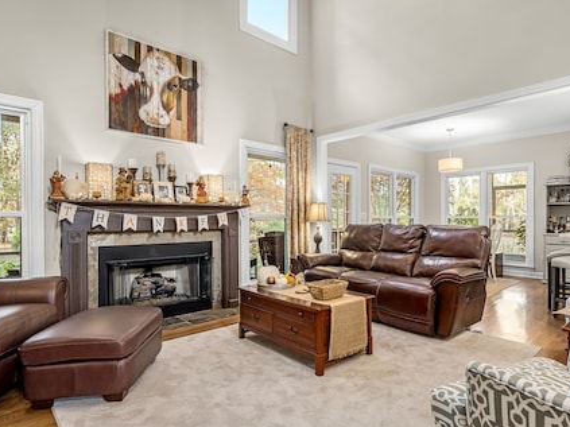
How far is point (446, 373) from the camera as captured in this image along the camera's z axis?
8.18 ft

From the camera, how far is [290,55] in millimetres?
5799

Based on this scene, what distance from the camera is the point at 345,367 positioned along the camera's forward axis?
268 centimetres

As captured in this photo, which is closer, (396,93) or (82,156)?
(82,156)

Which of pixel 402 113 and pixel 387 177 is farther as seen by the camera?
pixel 387 177

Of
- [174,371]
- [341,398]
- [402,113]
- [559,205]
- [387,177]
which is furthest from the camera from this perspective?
[387,177]

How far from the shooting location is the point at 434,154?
8146 mm

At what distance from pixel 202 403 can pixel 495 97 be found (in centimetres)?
384

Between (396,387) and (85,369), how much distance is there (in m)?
1.85

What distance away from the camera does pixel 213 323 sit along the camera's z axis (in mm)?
4006

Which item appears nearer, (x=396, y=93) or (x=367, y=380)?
(x=367, y=380)

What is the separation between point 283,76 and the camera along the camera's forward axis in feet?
18.7

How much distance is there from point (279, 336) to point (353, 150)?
4.65m

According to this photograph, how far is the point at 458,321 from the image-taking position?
3240mm

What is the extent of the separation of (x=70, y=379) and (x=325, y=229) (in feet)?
14.1

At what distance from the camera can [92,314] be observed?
2.72 metres

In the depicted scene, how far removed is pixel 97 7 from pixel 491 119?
562 cm

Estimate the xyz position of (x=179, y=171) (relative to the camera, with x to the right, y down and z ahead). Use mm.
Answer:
(-1191, -474, 4636)

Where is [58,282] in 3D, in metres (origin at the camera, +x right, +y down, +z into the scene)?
(-1.67, 0.52, 3.04)

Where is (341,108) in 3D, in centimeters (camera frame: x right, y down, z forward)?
(85, -151, 554)

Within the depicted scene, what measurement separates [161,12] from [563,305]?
19.1 ft

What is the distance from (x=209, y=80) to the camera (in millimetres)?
4965

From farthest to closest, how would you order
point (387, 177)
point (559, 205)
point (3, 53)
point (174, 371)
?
point (387, 177) → point (559, 205) → point (3, 53) → point (174, 371)
